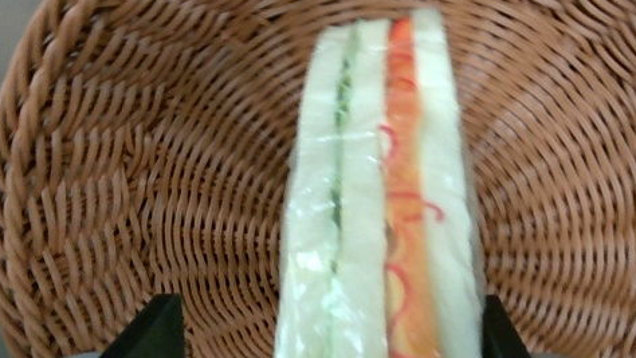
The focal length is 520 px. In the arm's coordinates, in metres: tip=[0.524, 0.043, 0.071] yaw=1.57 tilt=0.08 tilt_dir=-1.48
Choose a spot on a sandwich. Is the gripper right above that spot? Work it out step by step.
Sandwich: pixel (381, 268)
Going straight down, the gripper lands at: (331, 306)
Error right in the picture ≈ 0.017 m
Error up in the picture ≈ 0.026 m
Picture right, in the arm's axes = (cos(yaw), sin(yaw)) = (cos(1.57), sin(1.57)) = (0.001, 1.000)
Picture up, in the arm's axes = (-sin(yaw), cos(yaw)) = (-1.000, 0.001)
Move = error right × picture right + error up × picture up = 0.017 × (0.001, 1.000) + 0.026 × (-1.000, 0.001) = (-0.026, 0.017) m
Target = tip + move = (0.524, 0.043) + (-0.026, 0.017) = (0.498, 0.060) m
Length of the move = √((-0.026)² + 0.017²) = 0.031 m
Lined up (within 0.02 m)? 0.031 ≥ 0.02, so no
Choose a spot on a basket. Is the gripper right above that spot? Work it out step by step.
Basket: pixel (138, 146)
Going straight down, the gripper lands at: (331, 306)
Error right in the picture ≈ -0.088 m
Error up in the picture ≈ 0.041 m
Picture right, in the arm's axes = (cos(yaw), sin(yaw)) = (cos(1.57), sin(1.57)) = (0.001, 1.000)
Picture up, in the arm's axes = (-sin(yaw), cos(yaw)) = (-1.000, 0.001)
Move = error right × picture right + error up × picture up = -0.088 × (0.001, 1.000) + 0.041 × (-1.000, 0.001) = (-0.041, -0.088) m
Target = tip + move = (0.524, 0.043) + (-0.041, -0.088) = (0.483, -0.045) m
Length of the move = √((-0.041)² + (-0.088)²) = 0.097 m
Lined up (within 0.02 m)? 0.097 ≥ 0.02, so no
